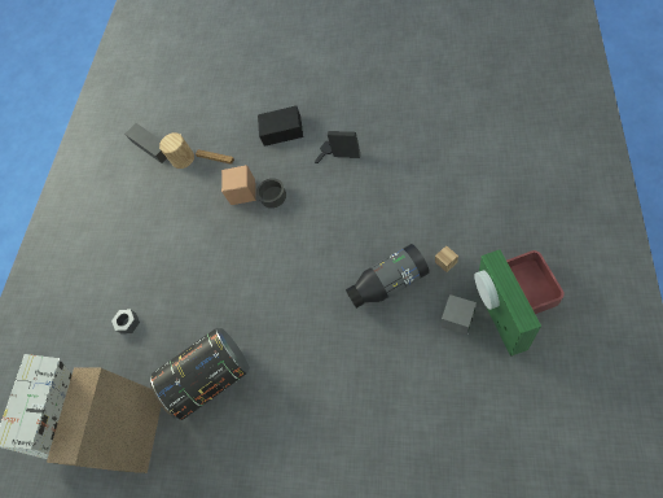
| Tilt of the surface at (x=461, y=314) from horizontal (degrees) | 0 |
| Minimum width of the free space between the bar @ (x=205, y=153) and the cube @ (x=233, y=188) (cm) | 4 |
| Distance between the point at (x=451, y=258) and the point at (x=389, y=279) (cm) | 9 |
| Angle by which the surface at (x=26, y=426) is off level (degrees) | 28 |
